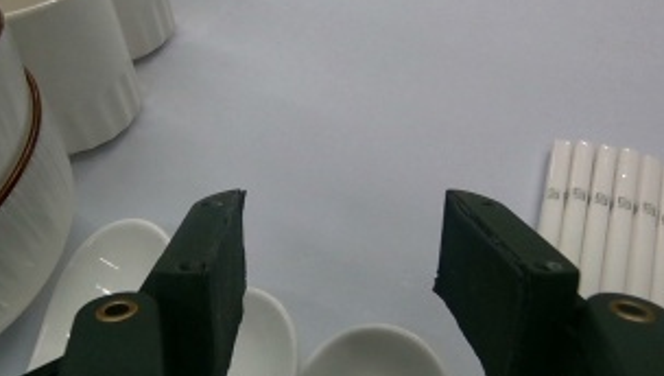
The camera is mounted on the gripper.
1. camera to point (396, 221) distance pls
That's 18.4 cm.
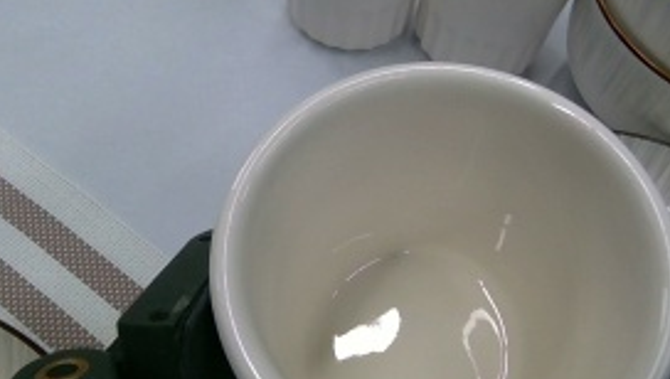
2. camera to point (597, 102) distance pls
That's 21.5 cm.
